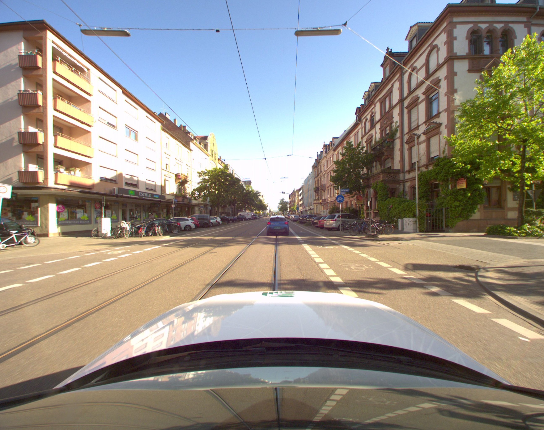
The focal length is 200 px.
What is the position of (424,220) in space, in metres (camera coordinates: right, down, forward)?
(10.63, 0.48, 14.52)

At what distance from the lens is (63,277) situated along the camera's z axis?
5327mm

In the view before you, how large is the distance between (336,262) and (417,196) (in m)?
15.8

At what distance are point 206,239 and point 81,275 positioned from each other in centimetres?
806

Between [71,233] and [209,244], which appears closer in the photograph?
[209,244]

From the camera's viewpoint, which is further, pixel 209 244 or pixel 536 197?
pixel 536 197

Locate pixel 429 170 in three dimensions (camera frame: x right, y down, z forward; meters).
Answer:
(12.68, -3.56, 16.83)

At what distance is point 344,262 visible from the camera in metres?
6.44

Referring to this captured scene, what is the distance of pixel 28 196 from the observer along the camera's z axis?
15.2 m

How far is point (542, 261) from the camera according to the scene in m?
6.07

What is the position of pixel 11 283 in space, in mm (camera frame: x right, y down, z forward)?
(-6454, 1674, 4974)

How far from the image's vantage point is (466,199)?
1420 centimetres

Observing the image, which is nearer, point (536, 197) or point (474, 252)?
point (474, 252)

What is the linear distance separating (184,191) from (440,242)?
3800 cm

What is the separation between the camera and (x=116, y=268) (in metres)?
6.21

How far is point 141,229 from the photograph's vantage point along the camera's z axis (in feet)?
49.5

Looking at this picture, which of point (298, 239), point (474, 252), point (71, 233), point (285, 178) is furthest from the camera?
point (285, 178)

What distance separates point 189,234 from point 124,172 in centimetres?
1276

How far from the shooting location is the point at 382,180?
20.4 meters

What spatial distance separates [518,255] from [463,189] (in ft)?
31.4

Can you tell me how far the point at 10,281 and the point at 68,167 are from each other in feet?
62.1

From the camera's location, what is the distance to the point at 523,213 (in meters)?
12.0

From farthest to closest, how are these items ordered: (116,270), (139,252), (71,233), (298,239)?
(71,233), (298,239), (139,252), (116,270)
